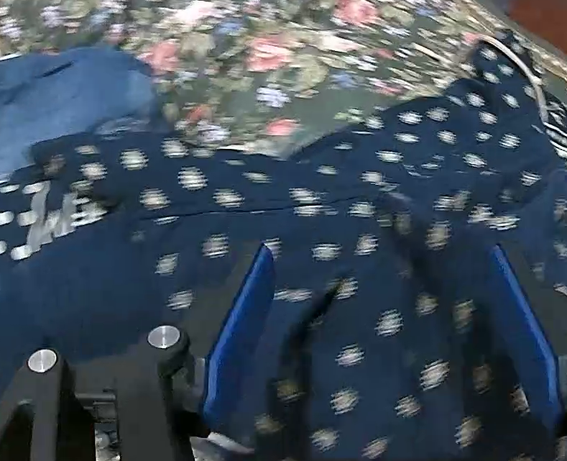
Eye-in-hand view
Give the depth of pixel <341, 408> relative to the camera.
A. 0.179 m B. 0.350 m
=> A. 0.179 m
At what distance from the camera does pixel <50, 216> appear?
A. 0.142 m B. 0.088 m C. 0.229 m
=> C. 0.229 m
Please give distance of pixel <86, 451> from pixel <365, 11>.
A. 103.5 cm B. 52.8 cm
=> B. 52.8 cm
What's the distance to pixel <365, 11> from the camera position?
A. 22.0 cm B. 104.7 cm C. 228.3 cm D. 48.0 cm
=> D. 48.0 cm
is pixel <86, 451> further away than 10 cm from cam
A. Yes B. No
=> B. No
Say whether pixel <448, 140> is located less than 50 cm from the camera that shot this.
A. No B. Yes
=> B. Yes
